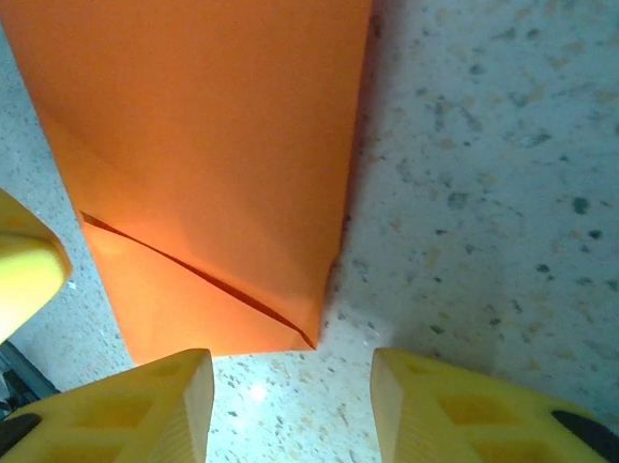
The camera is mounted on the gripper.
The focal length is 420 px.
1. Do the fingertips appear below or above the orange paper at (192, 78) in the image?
In the image, the fingertips are below the orange paper at (192, 78).
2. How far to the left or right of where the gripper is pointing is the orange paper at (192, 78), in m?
Probably 0.024 meters left.
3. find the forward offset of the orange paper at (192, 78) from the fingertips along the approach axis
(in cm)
The orange paper at (192, 78): 3.7 centimeters.
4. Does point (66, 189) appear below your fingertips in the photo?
No.
